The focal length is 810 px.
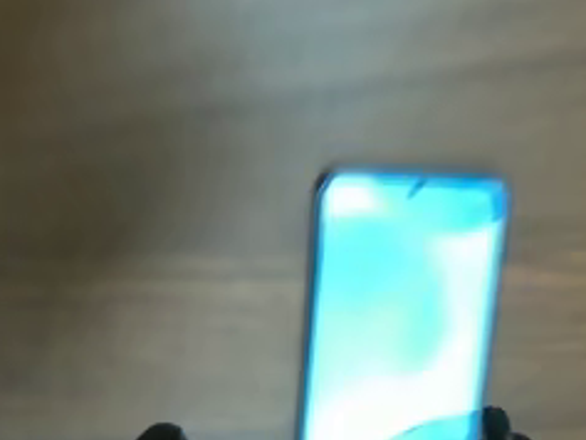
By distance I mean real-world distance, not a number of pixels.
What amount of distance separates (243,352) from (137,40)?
128 mm

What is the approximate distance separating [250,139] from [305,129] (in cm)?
2.1

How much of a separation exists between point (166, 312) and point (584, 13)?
203 millimetres

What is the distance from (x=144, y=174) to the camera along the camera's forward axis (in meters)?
0.303

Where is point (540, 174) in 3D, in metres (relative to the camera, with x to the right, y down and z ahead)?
(0.102, -0.019, 0.325)

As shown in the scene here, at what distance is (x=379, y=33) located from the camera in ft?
0.989

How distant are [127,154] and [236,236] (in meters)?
0.051

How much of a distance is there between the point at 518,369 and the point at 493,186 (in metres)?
0.086

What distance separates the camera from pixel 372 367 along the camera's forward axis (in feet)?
1.077

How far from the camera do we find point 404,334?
327 mm

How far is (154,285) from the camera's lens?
315 millimetres

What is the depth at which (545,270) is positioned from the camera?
33.6 centimetres

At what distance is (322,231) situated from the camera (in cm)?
31.3

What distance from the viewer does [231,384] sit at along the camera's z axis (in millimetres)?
329

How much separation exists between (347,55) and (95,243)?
0.118 metres

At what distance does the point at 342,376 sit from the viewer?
1.076ft

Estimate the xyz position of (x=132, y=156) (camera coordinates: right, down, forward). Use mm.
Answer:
(-59, -24, 301)

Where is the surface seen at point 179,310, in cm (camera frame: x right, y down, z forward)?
(-4.3, 3.5, 31.8)

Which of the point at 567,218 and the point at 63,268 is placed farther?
the point at 567,218
